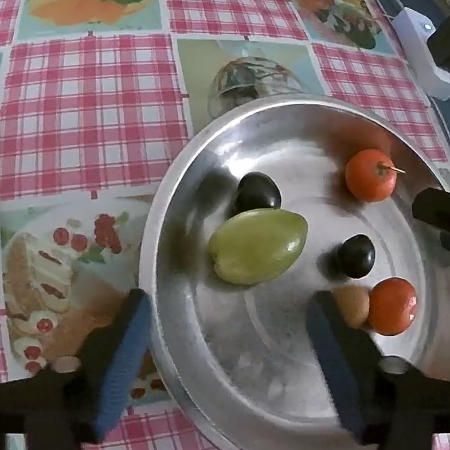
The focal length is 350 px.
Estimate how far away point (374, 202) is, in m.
0.24
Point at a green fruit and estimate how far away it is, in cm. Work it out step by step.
Position in the image: (259, 243)
Edges: (213, 260), (307, 229)
Size in the image = sqrt((307 - 213)^2 + (260 - 229)^2) = 99 px
Actual size: about 5.1 cm
Depth = focal length * actual size / size in the image = 350 * 5.1 / 99 = 18.0 cm
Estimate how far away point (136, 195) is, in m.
0.19
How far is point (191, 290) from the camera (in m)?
0.18
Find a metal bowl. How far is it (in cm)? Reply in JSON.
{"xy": [234, 355], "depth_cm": 17.6}
